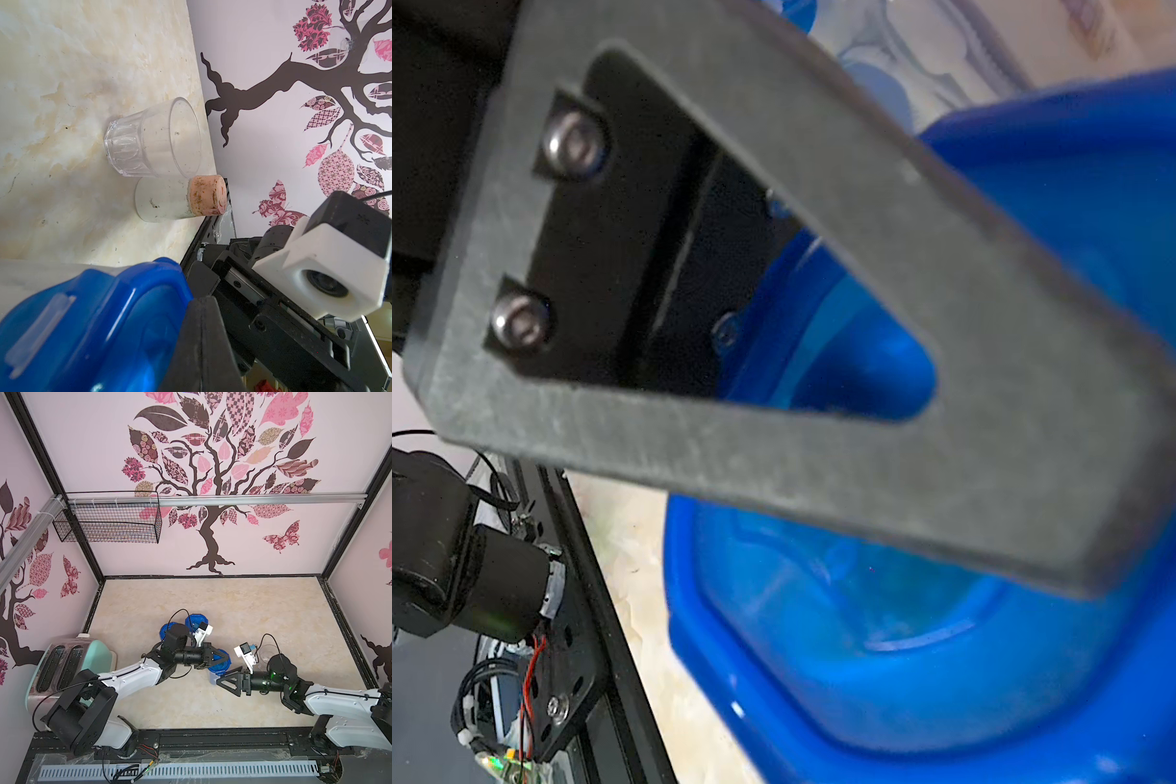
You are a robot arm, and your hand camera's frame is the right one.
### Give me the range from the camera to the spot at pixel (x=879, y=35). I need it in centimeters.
22.3 cm.

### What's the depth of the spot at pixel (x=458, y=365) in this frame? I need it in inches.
3.2 in.

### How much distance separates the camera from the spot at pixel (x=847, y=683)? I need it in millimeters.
78 mm.

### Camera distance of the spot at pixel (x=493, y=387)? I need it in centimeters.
7.8 cm.

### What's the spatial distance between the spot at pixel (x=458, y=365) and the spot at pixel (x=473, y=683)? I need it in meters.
0.436 m.

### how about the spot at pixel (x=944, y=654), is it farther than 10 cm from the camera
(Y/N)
N.

